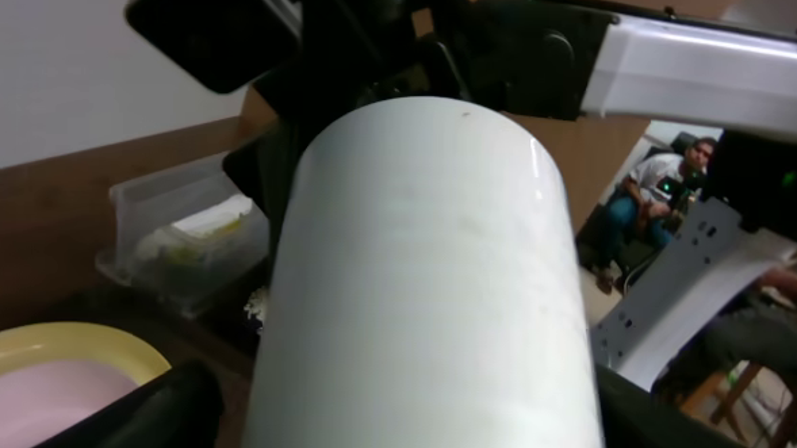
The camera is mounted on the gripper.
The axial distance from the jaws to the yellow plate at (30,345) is 0.224 m.
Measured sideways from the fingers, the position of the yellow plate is 0.320 m to the left.
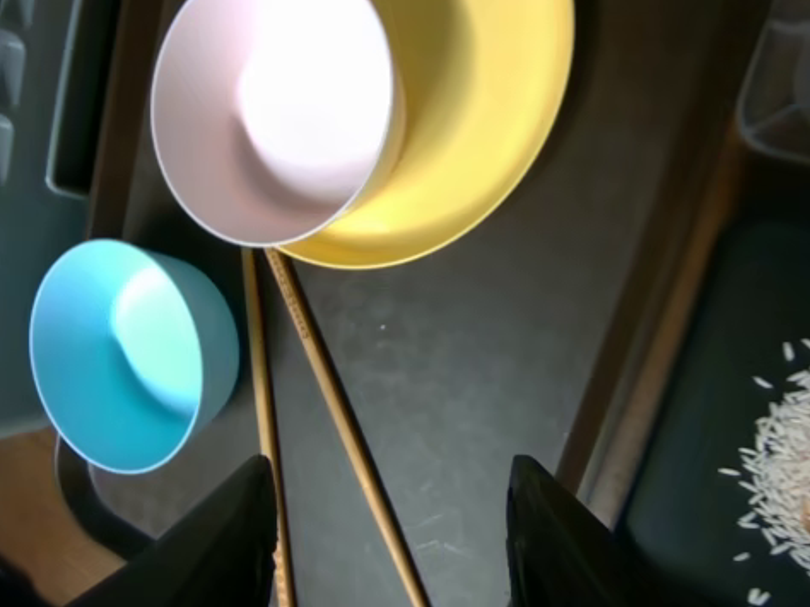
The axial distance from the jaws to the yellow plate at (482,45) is 0.192 m.
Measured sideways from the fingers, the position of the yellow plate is 0.041 m to the right.
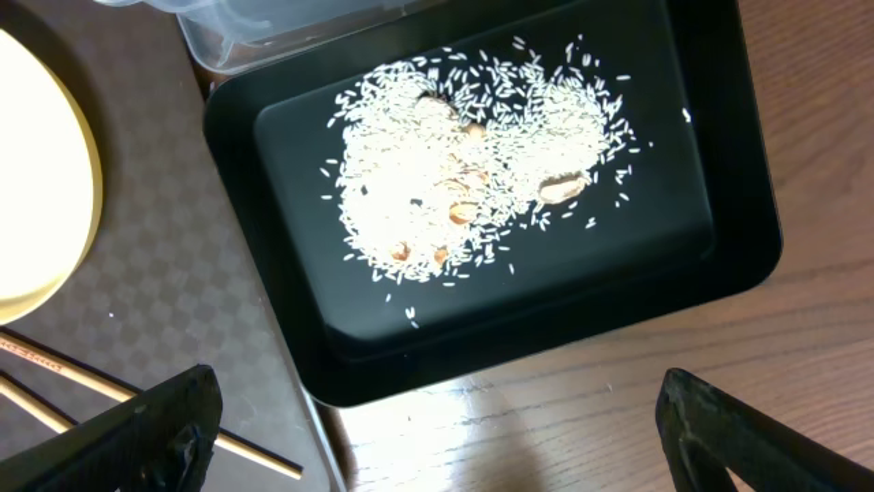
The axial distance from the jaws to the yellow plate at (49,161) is 0.186 m.
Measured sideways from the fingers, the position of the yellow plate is 0.231 m to the left.
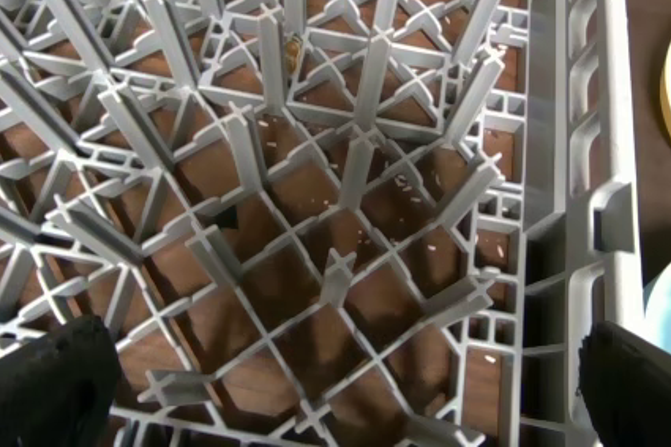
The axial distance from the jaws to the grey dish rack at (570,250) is 0.119 m.
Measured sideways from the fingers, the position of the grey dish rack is 0.100 m to the right.
